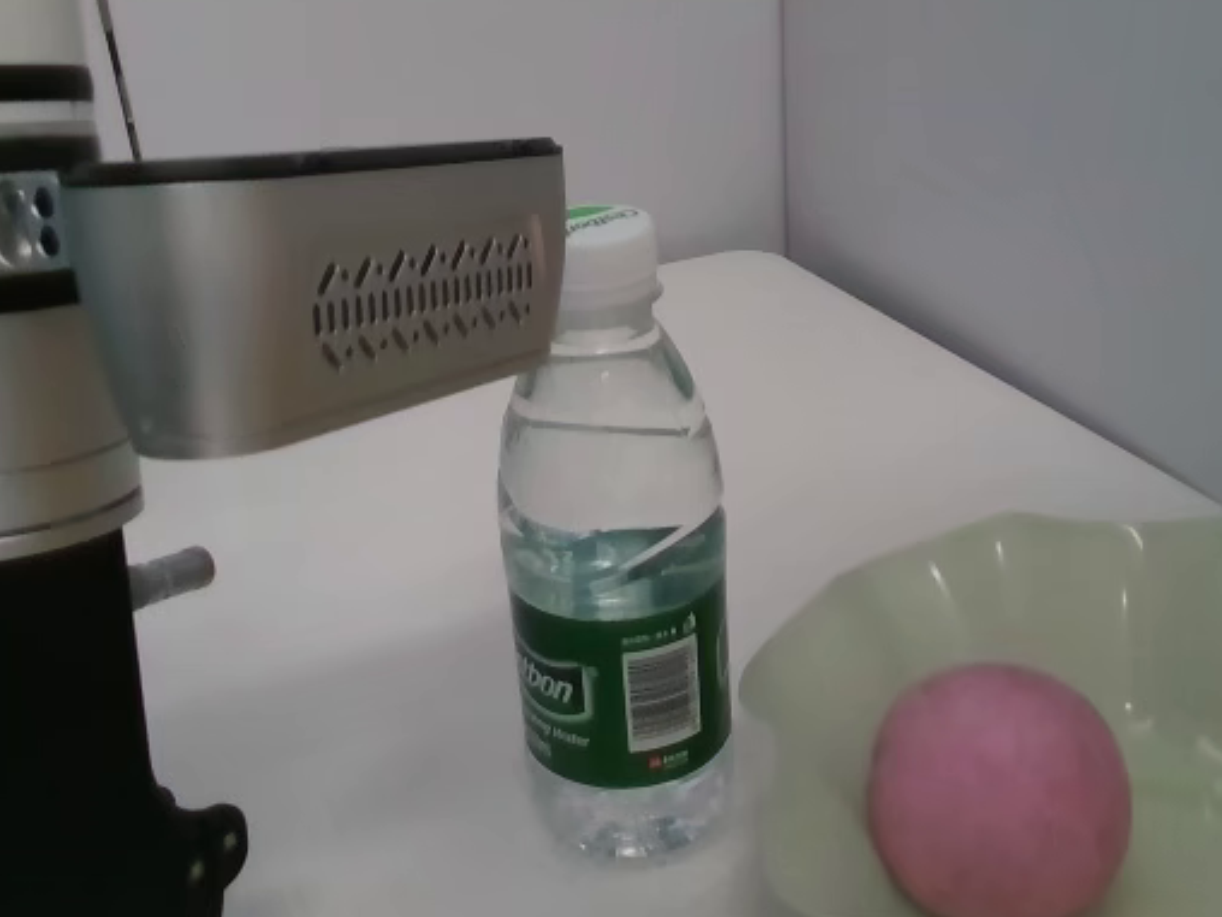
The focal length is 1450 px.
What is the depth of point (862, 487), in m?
0.606
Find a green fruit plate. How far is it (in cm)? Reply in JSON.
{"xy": [1206, 631], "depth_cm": 43.7}
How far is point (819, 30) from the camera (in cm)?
81.1
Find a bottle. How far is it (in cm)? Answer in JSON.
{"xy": [607, 456], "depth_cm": 36.6}
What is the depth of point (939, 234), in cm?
73.5
